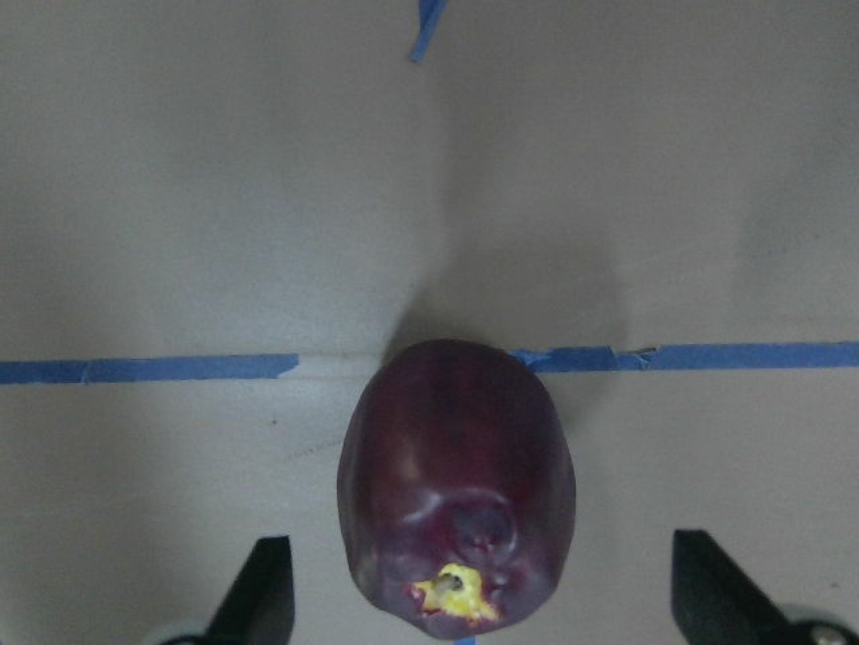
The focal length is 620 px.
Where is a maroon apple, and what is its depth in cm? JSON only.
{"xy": [458, 483], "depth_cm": 15.9}
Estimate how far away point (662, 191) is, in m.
0.19
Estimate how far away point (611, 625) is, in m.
0.27
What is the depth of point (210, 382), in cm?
23.2
